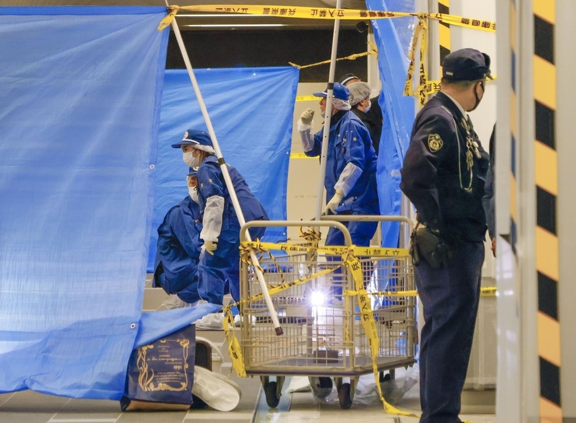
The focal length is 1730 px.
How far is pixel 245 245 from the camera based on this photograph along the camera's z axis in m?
9.88

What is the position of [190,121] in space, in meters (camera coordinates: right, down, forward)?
(-1.09, -1.02, 19.47)

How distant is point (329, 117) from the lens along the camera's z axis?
39.6 ft

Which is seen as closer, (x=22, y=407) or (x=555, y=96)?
(x=555, y=96)

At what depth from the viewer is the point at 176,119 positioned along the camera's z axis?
63.9ft

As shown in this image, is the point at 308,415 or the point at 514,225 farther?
the point at 308,415

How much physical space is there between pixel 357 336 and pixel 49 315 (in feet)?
6.19

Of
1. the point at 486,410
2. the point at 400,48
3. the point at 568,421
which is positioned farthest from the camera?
the point at 400,48

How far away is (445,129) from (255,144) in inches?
426

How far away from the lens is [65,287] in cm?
1057

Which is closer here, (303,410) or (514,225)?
(514,225)

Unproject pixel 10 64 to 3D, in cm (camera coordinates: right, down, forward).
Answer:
(-174, -92, 1084)

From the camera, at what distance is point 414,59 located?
1054 cm

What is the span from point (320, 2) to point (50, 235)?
1613 centimetres

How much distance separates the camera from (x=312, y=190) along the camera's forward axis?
29.0 metres

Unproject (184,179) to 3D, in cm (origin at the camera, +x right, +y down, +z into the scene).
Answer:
(-118, -36, 1966)

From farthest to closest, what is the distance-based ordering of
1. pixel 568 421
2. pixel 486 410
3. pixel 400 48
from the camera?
1. pixel 400 48
2. pixel 486 410
3. pixel 568 421

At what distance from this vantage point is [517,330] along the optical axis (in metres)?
4.43

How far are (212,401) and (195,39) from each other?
21.8 metres

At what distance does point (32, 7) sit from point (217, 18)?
19.1 m

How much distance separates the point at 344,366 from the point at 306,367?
0.70 ft

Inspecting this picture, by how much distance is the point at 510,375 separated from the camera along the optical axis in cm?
457

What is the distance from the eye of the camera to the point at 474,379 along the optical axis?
9.70 metres
